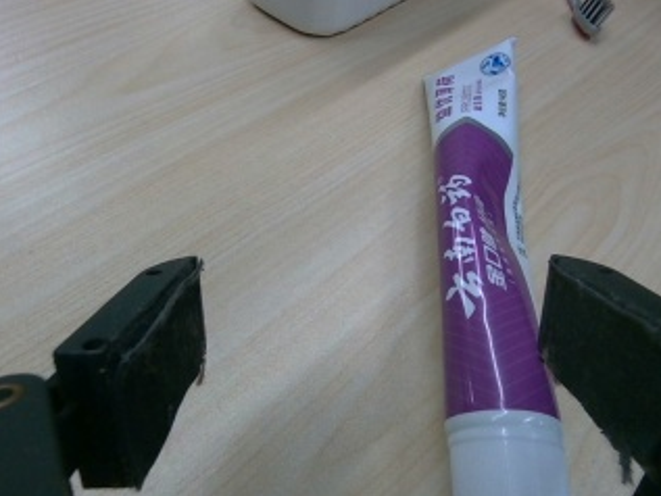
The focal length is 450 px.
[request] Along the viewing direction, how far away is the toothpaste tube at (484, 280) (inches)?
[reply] ~5.1in
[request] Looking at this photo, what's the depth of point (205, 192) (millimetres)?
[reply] ~175mm
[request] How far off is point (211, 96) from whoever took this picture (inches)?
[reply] ~8.2in
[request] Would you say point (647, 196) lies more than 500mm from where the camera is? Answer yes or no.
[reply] No
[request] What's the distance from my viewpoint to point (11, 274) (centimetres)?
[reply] ~14.9cm
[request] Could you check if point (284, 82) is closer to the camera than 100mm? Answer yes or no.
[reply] No
